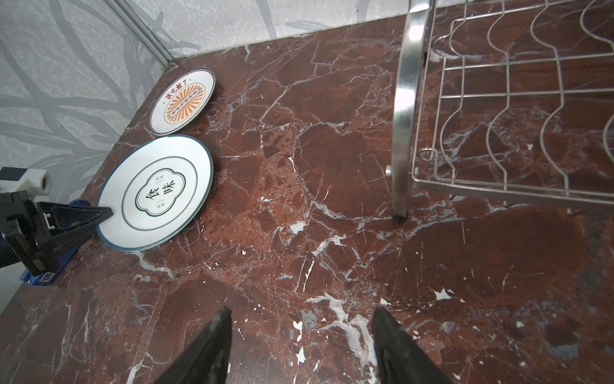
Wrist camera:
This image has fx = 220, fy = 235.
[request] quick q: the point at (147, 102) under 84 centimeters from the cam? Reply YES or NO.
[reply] YES
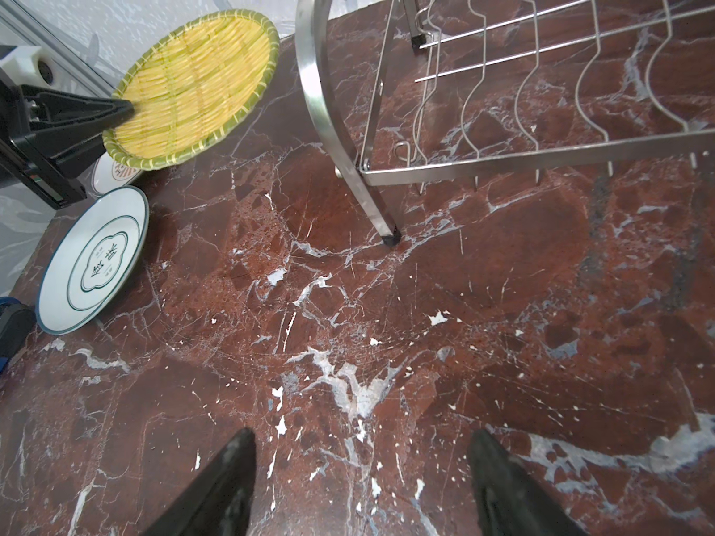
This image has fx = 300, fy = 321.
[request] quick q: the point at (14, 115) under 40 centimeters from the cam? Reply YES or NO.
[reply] YES
